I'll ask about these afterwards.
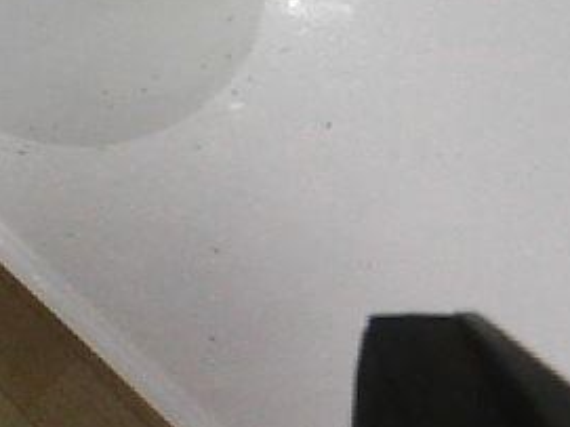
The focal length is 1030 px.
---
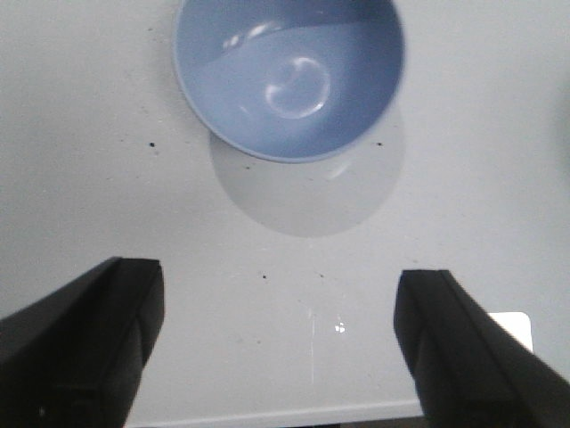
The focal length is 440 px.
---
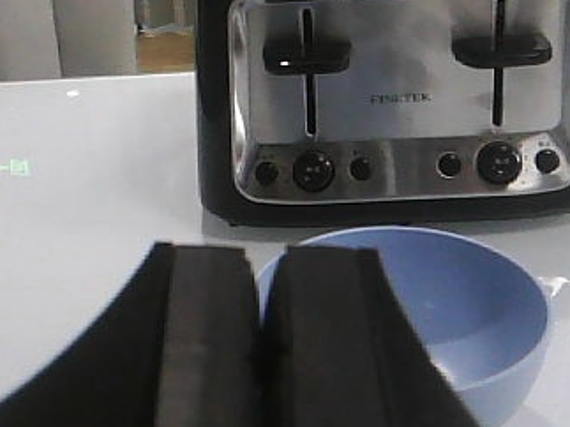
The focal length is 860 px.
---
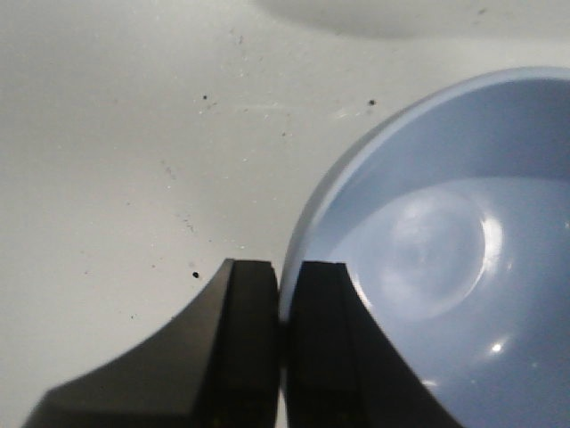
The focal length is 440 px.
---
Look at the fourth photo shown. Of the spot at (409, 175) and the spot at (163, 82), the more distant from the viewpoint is the spot at (163, 82).
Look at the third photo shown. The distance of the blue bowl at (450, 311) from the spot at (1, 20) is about 1307 mm.
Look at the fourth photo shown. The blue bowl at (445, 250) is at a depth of 166 mm.
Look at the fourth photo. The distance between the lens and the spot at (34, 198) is 207 mm.
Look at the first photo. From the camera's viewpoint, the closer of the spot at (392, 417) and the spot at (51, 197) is the spot at (392, 417).
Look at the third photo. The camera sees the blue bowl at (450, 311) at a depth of 446 mm.
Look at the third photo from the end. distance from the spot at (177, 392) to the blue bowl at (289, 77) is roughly 224 mm
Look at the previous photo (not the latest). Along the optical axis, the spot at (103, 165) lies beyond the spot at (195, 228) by 110 mm.
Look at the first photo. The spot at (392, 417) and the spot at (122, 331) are 234 mm apart.
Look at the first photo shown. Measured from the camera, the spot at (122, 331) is 329 mm away.
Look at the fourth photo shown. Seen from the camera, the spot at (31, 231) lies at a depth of 209 mm.
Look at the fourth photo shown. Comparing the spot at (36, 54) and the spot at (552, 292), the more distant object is the spot at (36, 54).
